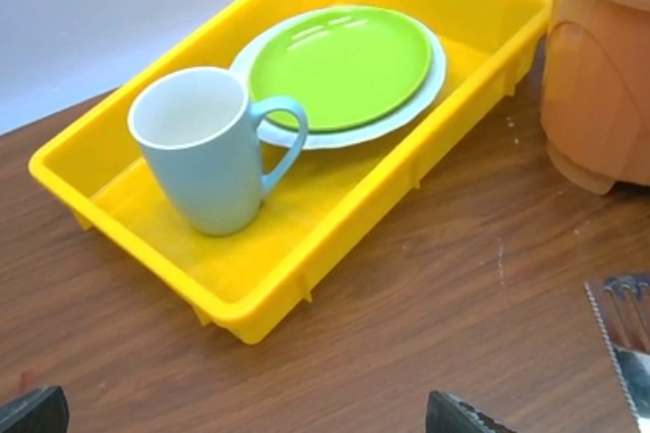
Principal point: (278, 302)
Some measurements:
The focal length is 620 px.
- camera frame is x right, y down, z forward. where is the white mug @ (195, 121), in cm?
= (-5.8, -12.7, 43.5)
